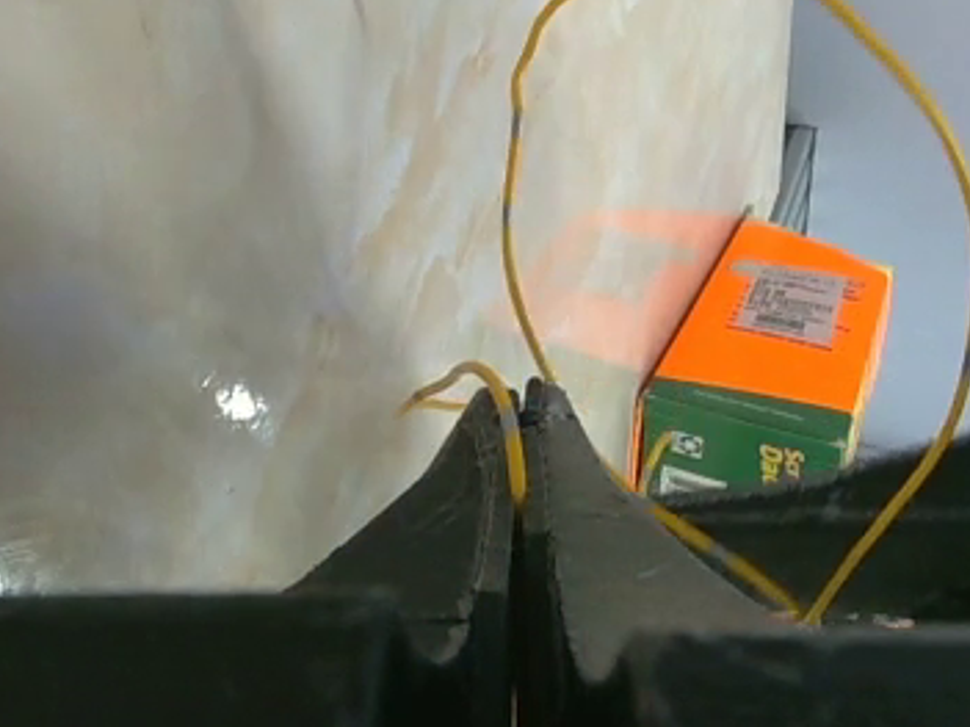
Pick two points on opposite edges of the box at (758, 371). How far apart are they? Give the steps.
Actual span ≈ 6.8 cm
Edges: (670, 347), (867, 402)
Apparent span = √((867 - 670)² + (402 - 347)²) = 205 px
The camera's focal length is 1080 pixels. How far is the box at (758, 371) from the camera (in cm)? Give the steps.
Distance = focal length × actual span / apparent span = 1080 × 6.8 / 205 = 35.8 cm
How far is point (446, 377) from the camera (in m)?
0.209
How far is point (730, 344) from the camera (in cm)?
38.2
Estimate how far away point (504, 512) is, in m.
0.098
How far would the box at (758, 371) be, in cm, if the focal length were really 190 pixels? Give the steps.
Distance = focal length × actual span / apparent span = 190 × 6.8 / 205 = 6.3 cm
